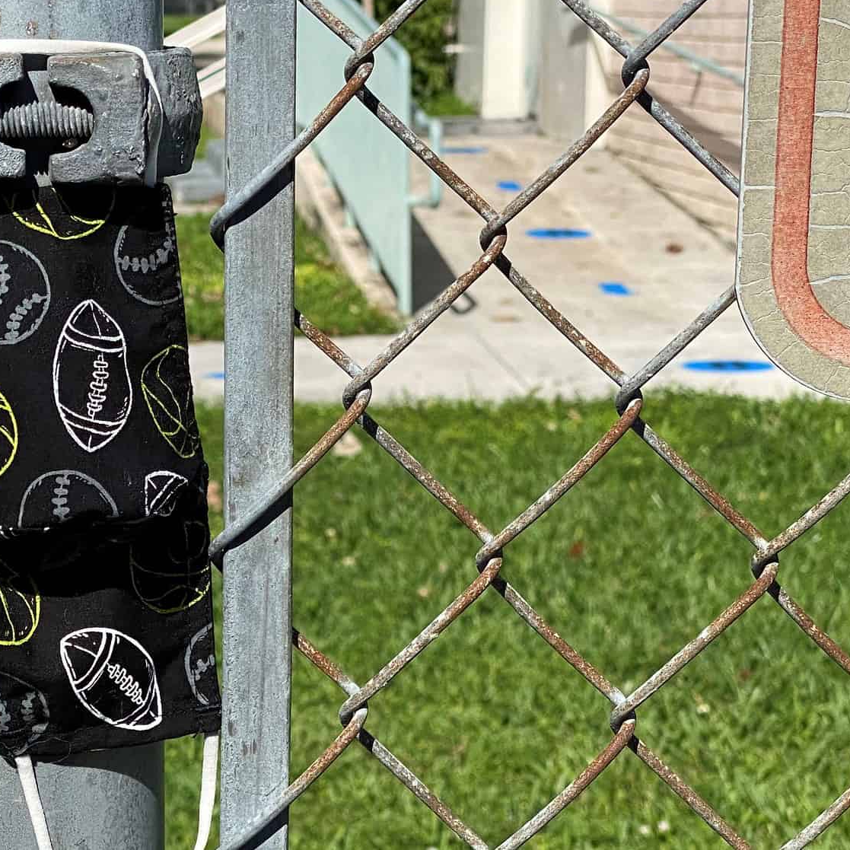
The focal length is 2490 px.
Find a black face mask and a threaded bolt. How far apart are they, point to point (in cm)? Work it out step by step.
Black face mask: pixel (62, 475), depth ≈ 63.9 cm
Threaded bolt: pixel (9, 122), depth ≈ 62.5 cm
Gap across the image ≈ 9.0 cm
Depth gap = 63.9 - 62.5 = 1.4 cm
Total distance = √(gap across the image² + depth gap²) = √(9.0² + 1.4²) = 9.1 cm
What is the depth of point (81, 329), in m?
0.65
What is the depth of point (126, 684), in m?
0.66
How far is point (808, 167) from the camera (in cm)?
66.6
